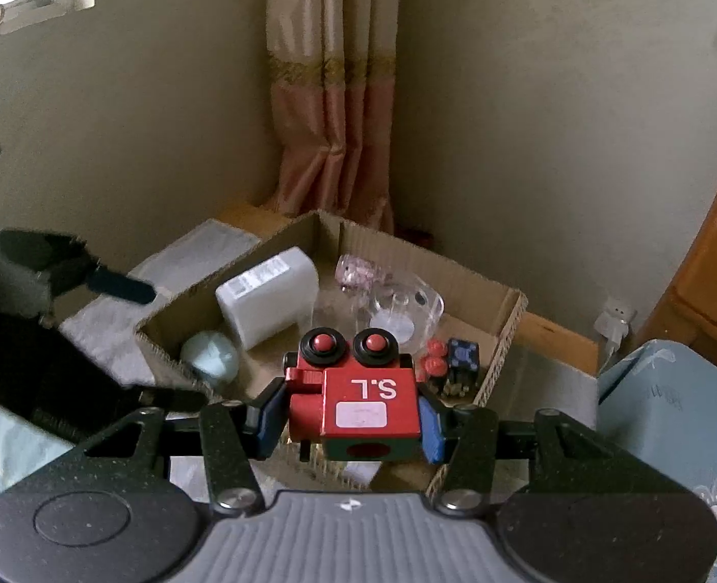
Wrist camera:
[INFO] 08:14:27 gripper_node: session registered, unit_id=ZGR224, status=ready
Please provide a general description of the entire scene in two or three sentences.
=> A dark gripper holds a red object with two round black parts in front of an open cardboard box containing several small items. The box rests on a surface near the corner of a room with plain walls. A curtain hangs behind the box, and a power outlet is visible on the wall to the right.
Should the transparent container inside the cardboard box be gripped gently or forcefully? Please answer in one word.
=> Gently
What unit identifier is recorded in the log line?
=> ZGR224
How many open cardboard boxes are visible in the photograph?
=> One cardboard box
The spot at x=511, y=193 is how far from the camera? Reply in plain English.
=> Maybe 84.3 cm.
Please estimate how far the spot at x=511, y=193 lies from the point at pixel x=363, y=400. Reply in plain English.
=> Best guess: 85.2 cm.
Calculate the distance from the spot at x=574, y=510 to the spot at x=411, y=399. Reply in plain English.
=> Estimated: 7.9 cm.
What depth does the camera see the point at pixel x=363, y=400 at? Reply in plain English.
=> It's about 12.4 cm away.
